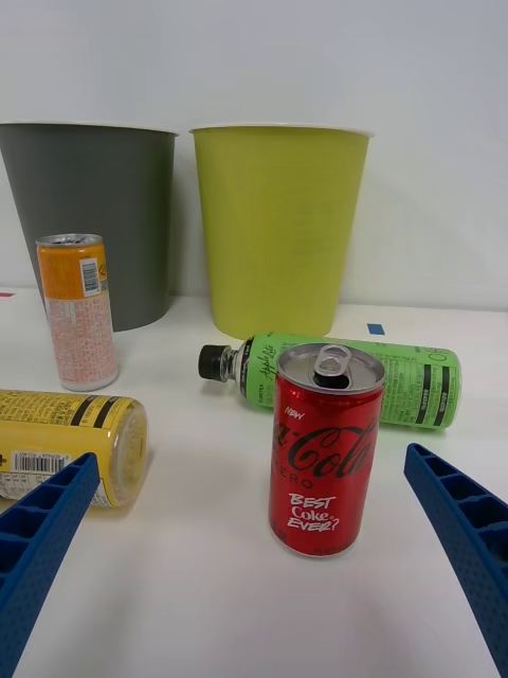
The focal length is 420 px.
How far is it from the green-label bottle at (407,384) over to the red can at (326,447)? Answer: My estimate is 5.7 inches.
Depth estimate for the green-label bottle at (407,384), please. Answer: Close to 12.1 inches.
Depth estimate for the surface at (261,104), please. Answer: Around 20.9 inches.
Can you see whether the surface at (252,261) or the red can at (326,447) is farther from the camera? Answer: That's the surface at (252,261).
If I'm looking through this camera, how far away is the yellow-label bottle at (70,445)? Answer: About 8.7 inches from the camera.
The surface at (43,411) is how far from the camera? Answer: About 9.2 inches from the camera.
